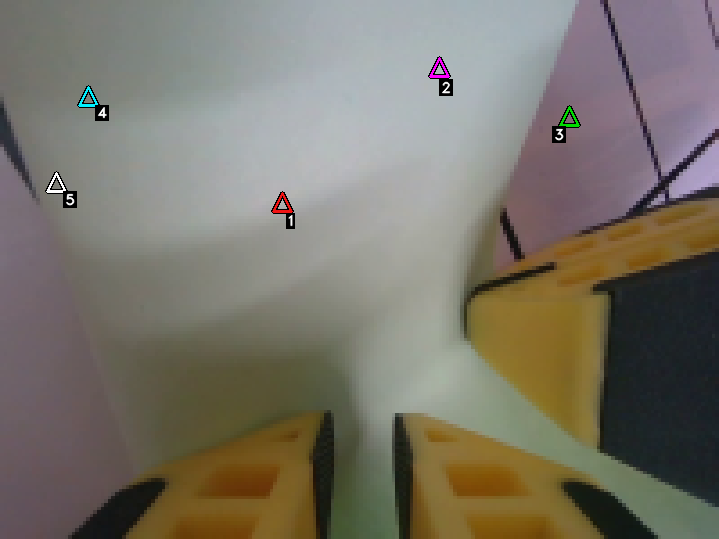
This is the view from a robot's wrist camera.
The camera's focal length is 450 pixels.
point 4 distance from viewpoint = 2.9 inches
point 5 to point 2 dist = 3.7 inches
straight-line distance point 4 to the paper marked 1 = 1.5 inches
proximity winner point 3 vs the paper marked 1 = the paper marked 1
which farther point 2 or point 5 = point 2
